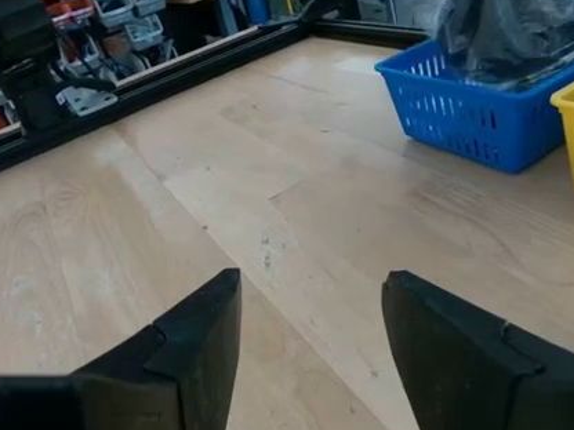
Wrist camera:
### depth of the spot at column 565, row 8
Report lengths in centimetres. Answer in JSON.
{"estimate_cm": 25.9}

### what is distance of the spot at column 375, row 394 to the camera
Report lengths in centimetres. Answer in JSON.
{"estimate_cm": 17.7}

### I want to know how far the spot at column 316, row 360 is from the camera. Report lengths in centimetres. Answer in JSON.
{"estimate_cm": 19.5}

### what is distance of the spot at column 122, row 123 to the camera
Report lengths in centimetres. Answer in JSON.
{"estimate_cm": 51.6}

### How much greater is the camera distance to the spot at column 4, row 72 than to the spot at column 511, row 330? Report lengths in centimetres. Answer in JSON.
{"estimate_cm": 38.0}

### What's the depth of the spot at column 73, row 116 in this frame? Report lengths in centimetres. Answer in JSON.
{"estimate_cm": 50.9}

